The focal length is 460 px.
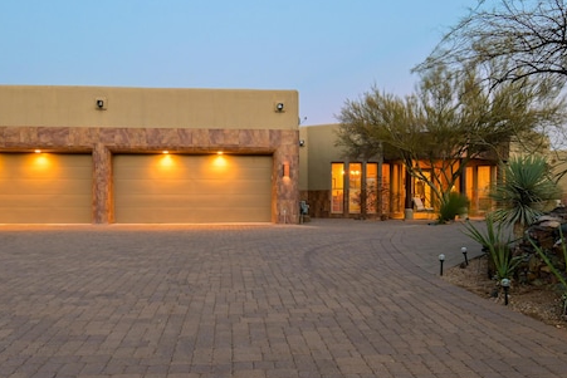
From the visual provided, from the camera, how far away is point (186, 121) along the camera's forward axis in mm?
18163

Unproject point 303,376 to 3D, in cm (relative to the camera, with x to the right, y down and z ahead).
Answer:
(15, 142, 348)

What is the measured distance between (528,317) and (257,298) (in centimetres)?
316

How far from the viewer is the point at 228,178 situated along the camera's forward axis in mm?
18953

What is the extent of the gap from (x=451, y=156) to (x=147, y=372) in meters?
19.3

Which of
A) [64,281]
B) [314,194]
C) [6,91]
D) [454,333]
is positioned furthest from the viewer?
[314,194]

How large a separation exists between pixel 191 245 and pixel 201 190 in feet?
24.9

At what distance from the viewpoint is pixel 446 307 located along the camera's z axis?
5641 mm

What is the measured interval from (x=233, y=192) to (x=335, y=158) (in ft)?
24.2

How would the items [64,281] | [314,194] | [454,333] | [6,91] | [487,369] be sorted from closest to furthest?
1. [487,369]
2. [454,333]
3. [64,281]
4. [6,91]
5. [314,194]

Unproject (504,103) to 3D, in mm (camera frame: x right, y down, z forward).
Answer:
(8119, -3133, 17364)

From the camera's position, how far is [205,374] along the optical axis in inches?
137

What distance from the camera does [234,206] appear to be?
62.3 ft

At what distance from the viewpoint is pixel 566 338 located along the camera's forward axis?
14.6ft

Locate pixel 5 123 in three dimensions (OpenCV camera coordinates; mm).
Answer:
(-10552, -2480, 17319)

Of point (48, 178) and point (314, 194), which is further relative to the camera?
point (314, 194)

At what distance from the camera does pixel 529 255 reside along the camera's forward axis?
6.49 metres

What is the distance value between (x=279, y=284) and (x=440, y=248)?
16.1 feet

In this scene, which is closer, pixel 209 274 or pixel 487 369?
pixel 487 369

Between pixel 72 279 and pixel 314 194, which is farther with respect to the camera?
pixel 314 194

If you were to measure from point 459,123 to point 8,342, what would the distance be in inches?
708

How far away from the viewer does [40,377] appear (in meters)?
3.38

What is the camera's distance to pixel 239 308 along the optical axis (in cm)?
545
